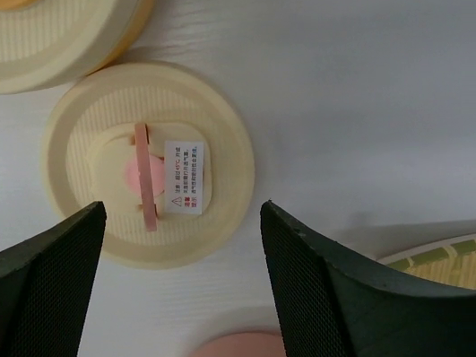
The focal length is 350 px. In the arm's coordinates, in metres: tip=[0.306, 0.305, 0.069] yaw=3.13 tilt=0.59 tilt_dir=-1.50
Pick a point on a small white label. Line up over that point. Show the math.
Small white label: at (184, 156)
Where the gripper would land: (185, 178)
Error right in the image ~ 0.000 m
Error up in the image ~ 0.012 m
Image right, in the arm's axes = (cos(yaw), sin(yaw)) = (cos(3.13), sin(3.13)) = (-1.000, 0.012)
Image up, in the arm's axes = (-sin(yaw), cos(yaw)) = (-0.012, -1.000)
Move = error right * image right + error up * image up = 0.000 * (-1.000, 0.012) + 0.012 * (-0.012, -1.000) = (0.000, -0.012) m
Goal = tip + move = (0.306, 0.305) + (0.000, -0.012) = (0.306, 0.293) m
Length of the move = sqrt(0.000**2 + (-0.012)**2) = 0.012 m
Lined up already (within 0.02 m)? 0.012 < 0.02, so yes
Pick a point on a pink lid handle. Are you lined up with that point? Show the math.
Pink lid handle: at (142, 141)
Where the gripper would land: (185, 178)
Error right in the image ~ -0.022 m
Error up in the image ~ 0.019 m
Image right, in the arm's axes = (cos(yaw), sin(yaw)) = (cos(3.13), sin(3.13)) = (-1.000, 0.012)
Image up, in the arm's axes = (-sin(yaw), cos(yaw)) = (-0.012, -1.000)
Move = error right * image right + error up * image up = -0.022 * (-1.000, 0.012) + 0.019 * (-0.012, -1.000) = (0.022, -0.019) m
Goal = tip + move = (0.306, 0.305) + (0.022, -0.019) = (0.328, 0.286) m
Length of the move = sqrt(0.022**2 + (-0.019)**2) = 0.029 m
Lined up (within 0.02 m)? 0.029 >= 0.02, so no
